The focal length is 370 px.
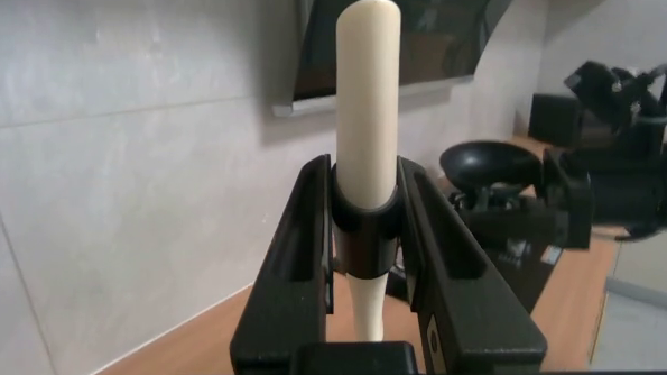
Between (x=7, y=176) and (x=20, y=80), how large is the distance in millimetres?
124

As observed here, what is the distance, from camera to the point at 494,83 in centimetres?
139.1

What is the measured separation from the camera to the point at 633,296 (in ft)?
5.76

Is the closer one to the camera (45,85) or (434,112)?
(45,85)

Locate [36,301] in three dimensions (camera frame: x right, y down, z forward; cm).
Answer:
(-42.9, 16.5, 52.1)

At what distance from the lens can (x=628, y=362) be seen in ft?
4.68

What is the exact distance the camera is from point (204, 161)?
0.68m

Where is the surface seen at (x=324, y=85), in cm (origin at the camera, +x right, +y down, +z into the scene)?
(-1.5, -18.8, 67.0)

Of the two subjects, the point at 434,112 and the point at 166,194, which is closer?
the point at 166,194

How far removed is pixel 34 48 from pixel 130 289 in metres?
0.39

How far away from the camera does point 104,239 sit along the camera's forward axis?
57.2cm

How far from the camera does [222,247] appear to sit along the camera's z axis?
0.76 metres

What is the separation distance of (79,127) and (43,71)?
0.08 m

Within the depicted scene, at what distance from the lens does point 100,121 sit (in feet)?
1.74

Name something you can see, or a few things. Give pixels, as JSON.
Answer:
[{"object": "dark pan", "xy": [494, 165]}, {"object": "cream handle", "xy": [367, 115]}]

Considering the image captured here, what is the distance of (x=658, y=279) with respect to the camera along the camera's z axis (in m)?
1.67

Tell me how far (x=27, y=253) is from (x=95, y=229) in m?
0.09

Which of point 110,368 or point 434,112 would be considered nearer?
point 110,368
